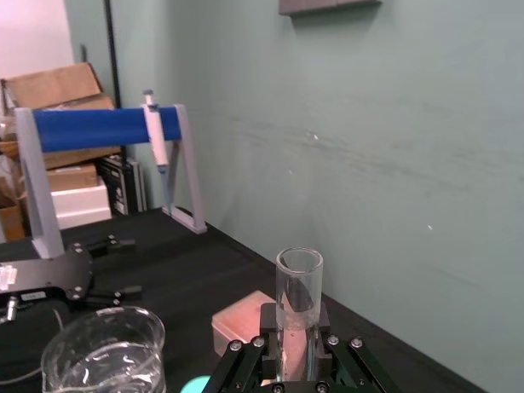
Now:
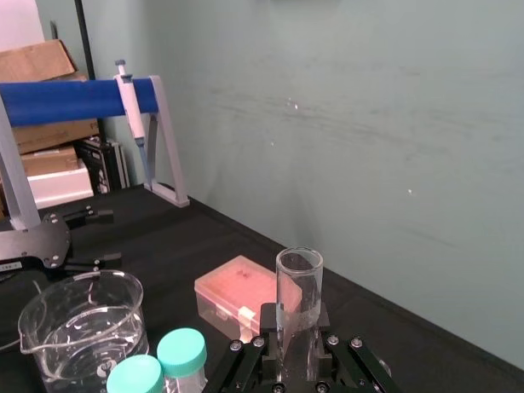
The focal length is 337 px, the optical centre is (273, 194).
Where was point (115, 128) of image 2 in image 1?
[135, 147]
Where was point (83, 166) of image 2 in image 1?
[101, 183]
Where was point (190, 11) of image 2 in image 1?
[215, 41]
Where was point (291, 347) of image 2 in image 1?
moved
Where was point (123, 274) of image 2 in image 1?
[146, 312]
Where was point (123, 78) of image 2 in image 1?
[149, 107]
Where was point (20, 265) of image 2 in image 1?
[43, 295]
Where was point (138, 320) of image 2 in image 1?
[157, 358]
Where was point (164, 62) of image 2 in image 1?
[187, 88]
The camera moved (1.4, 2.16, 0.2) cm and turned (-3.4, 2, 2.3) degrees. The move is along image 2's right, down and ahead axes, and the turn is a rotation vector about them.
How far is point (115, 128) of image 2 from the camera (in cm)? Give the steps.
Match in image 1: (135, 147)
Lens distortion: small
Without the rotation = (135, 147) rotated by (3.4, -2, -2.3) degrees = (117, 132)
Disparity in y = 132 - 128 = 4 px, too small to triangulate
Estimated depth: about 174.3 cm
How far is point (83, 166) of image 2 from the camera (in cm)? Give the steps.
Match in image 1: (101, 183)
Lens distortion: small
Without the rotation = (101, 183) rotated by (3.4, -2, -2.3) degrees = (85, 170)
Disparity in y = 170 - 166 = 4 px, too small to triangulate
Estimated depth: about 169.8 cm
